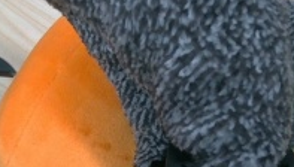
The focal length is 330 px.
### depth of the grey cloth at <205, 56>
0.072 m.

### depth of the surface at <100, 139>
0.105 m.

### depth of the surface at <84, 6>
0.080 m.

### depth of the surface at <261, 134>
0.073 m.

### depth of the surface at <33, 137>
0.111 m.

